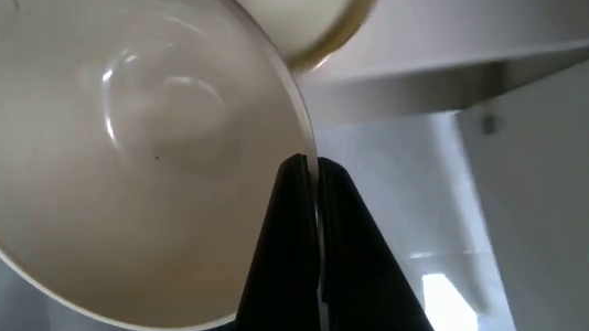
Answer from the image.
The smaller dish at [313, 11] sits 0.26 metres from the camera.
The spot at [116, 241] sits 0.19 metres from the camera.
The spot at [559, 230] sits 0.34 metres from the camera.
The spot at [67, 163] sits 0.18 metres from the camera.
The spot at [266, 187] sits 0.17 metres from the camera.
